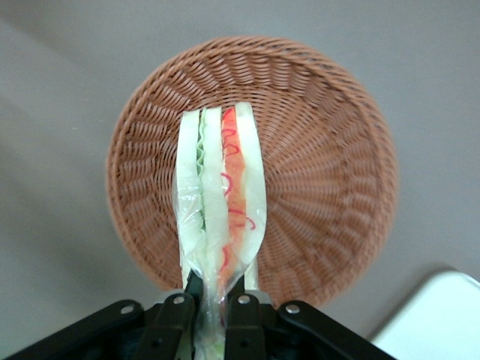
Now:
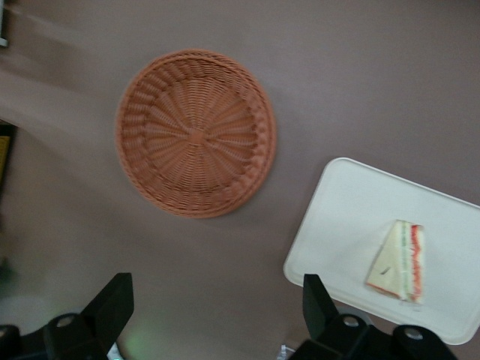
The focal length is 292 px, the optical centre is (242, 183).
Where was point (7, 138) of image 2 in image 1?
out of view
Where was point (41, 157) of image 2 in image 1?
out of view
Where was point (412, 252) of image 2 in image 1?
out of view
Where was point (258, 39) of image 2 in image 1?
[393, 52]
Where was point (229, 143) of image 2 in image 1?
[296, 210]
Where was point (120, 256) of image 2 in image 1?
[73, 323]
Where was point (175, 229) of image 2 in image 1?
hidden
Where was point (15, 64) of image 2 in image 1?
out of view
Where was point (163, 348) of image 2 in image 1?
out of view
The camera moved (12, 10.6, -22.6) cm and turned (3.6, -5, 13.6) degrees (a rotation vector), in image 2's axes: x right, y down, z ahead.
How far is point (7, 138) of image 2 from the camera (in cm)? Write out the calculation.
In image 1: out of view, so can't triangulate
Depth by eye ~ 59.7 cm
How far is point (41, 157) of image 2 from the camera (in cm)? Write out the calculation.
In image 1: out of view, so can't triangulate
Depth by eye ~ 61.5 cm
